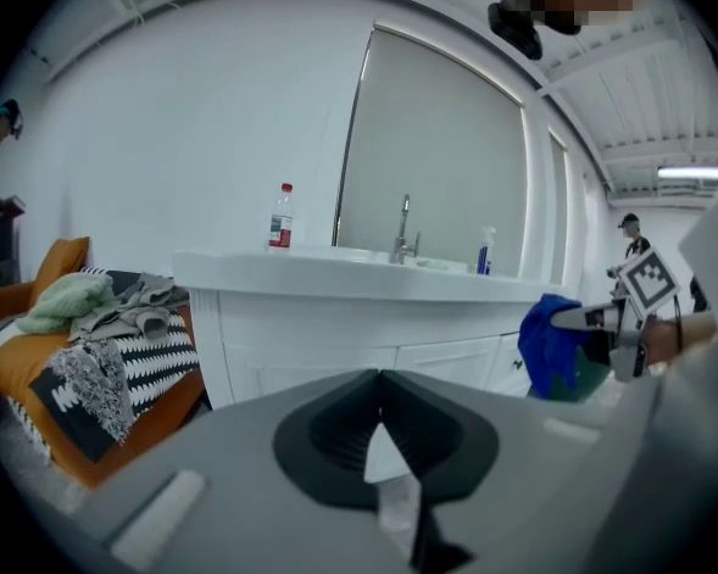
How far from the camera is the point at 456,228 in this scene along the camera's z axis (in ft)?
3.28

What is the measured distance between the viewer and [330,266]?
0.22 m

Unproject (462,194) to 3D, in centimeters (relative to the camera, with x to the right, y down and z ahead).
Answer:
(64.0, -57.9, 96.1)

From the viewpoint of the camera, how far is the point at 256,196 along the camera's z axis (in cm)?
61.8

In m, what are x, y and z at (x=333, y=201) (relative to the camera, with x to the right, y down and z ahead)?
(-0.104, -0.336, 0.681)

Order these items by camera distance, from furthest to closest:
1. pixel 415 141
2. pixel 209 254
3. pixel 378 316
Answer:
pixel 415 141, pixel 378 316, pixel 209 254

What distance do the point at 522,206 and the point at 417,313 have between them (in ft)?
5.30

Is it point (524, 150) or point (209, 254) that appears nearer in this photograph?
point (209, 254)

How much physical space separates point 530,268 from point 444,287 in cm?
153.0

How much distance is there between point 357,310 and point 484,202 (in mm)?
1264

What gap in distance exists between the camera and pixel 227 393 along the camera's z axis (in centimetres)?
25.9

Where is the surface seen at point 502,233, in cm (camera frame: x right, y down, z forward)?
(105.4, -39.1, 109.0)

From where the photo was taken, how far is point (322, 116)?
59.5 cm

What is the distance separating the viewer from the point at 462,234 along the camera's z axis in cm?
101.7

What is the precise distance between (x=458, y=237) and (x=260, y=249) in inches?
42.21

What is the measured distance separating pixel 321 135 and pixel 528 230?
1657mm

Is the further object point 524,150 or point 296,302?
point 524,150

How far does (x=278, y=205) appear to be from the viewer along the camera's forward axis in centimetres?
49.6

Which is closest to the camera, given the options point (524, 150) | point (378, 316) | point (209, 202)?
point (378, 316)

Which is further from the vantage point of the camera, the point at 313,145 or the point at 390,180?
the point at 390,180

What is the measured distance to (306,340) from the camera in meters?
0.27

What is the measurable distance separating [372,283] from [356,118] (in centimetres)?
103.3

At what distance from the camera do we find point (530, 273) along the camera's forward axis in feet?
3.70
